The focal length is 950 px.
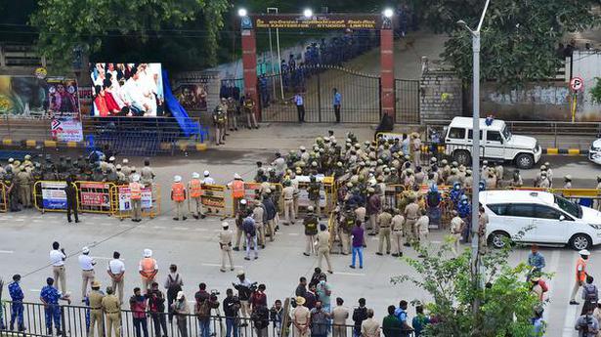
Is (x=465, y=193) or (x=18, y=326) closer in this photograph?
(x=18, y=326)

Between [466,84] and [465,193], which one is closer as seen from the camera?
[465,193]

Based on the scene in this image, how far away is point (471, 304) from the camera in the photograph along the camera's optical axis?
15266 millimetres

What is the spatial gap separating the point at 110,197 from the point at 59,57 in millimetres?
11325

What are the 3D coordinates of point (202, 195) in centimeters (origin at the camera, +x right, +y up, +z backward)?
(-299, -84, -2906)

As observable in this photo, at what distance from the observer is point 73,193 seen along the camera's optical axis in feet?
93.8

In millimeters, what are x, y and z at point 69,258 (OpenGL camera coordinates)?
(-6314, -2462, -26047)

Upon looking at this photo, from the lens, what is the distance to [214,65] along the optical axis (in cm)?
4272

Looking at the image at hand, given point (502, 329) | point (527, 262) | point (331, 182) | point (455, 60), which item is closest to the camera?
point (502, 329)

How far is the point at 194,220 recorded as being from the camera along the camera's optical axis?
28859 mm

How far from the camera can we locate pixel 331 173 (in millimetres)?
29891

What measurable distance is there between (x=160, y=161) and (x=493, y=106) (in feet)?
44.1

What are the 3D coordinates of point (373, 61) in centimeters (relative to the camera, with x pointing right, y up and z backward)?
(382, 560, -4959)

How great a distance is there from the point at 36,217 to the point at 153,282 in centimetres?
1070

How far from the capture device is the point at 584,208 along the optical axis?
83.1ft

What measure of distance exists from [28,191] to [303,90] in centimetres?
1714

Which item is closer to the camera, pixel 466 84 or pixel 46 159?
pixel 46 159

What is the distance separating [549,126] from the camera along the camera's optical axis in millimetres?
36812

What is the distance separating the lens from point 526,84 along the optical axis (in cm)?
3709

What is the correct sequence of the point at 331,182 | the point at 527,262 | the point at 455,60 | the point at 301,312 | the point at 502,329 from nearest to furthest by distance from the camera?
the point at 502,329
the point at 301,312
the point at 527,262
the point at 331,182
the point at 455,60

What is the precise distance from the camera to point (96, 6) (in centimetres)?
3603

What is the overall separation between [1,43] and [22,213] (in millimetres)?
15763

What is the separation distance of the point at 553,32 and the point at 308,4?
58.9 feet
